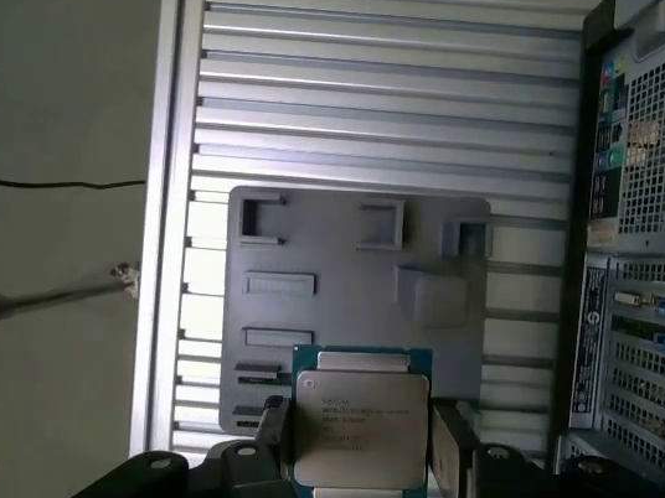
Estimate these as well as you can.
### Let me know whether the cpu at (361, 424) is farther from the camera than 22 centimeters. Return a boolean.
false

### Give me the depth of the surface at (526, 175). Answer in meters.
I'd estimate 0.416 meters.

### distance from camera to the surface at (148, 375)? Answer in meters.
Estimated at 0.411 meters.

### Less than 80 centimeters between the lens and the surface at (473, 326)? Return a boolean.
true

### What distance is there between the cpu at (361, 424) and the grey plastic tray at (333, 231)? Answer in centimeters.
It comes to 26.3 centimeters.

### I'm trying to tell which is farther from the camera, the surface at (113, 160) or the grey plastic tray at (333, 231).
the surface at (113, 160)

